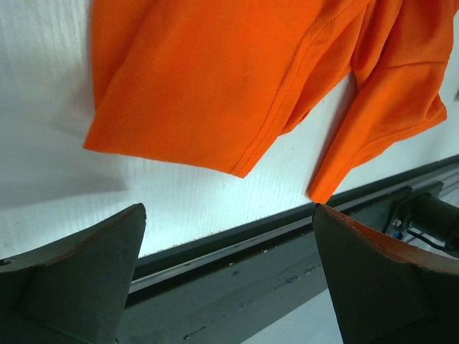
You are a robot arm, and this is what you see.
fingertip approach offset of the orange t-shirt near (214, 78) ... 47 millimeters
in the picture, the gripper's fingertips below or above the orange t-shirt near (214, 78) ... below
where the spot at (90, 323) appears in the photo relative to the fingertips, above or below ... below
